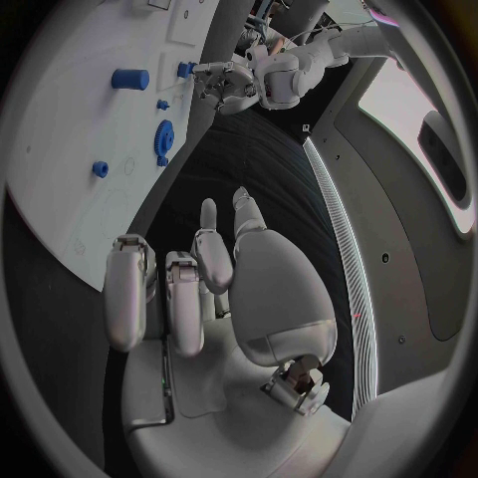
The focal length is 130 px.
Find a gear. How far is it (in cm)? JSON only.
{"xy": [163, 135], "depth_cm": 20.6}
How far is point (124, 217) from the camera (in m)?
0.18
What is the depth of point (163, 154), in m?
0.23
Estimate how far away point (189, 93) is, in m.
0.24
